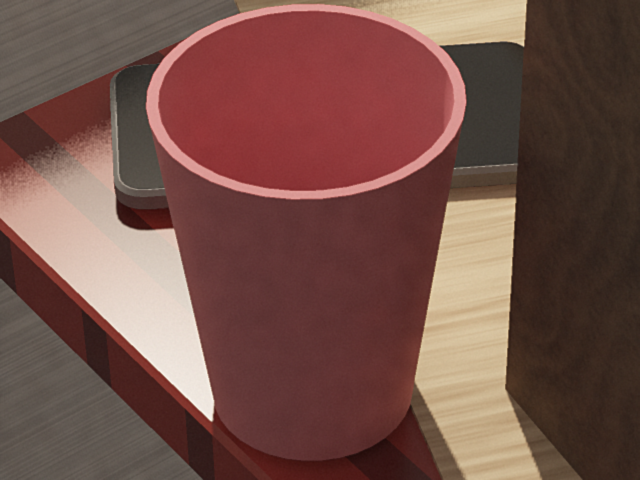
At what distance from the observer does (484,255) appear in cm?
71.3

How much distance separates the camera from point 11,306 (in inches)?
46.51

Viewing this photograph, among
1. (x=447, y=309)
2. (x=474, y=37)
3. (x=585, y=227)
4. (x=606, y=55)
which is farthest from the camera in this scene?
(x=474, y=37)

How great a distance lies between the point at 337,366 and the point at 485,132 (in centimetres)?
15.3

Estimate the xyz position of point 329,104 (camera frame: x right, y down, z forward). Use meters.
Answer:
(0.003, -0.038, 0.645)

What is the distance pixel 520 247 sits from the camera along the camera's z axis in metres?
0.629

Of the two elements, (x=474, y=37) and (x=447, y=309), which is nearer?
(x=447, y=309)

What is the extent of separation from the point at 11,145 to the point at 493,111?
159 millimetres

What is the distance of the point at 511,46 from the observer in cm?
78.1

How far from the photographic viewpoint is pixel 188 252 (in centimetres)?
61.0

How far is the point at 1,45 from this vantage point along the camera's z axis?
108.3 cm

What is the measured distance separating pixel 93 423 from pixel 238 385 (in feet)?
2.128

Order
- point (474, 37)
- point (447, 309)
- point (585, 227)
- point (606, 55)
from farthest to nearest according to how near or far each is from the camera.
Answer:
point (474, 37)
point (447, 309)
point (585, 227)
point (606, 55)

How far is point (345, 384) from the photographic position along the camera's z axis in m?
0.625

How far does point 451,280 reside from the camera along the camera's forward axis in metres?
0.705

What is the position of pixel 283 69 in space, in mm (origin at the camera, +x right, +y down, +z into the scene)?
(-10, -47, 639)

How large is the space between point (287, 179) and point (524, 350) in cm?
8.3

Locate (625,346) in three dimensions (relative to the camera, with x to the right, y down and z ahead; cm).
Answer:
(7.8, 2.7, 59.2)

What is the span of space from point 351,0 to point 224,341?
0.227 meters

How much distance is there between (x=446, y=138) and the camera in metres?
0.586

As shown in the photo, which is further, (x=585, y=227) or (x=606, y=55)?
(x=585, y=227)

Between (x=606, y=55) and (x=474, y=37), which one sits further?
(x=474, y=37)

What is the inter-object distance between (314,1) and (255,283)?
0.241 meters
